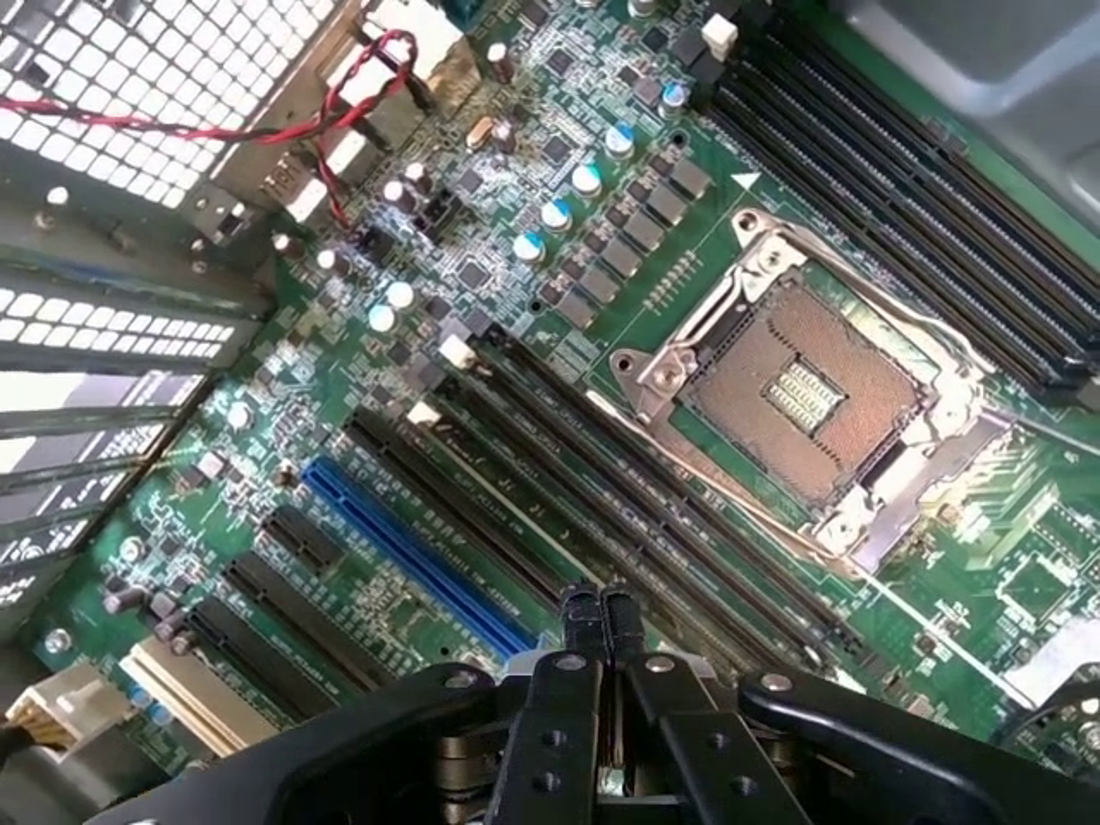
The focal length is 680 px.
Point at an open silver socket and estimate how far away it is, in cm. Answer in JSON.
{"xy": [808, 397], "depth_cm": 20.3}
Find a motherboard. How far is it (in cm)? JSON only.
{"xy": [514, 208], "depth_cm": 20.8}
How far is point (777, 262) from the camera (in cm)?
19.7
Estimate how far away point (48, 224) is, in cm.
13.8
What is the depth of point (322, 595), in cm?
21.9
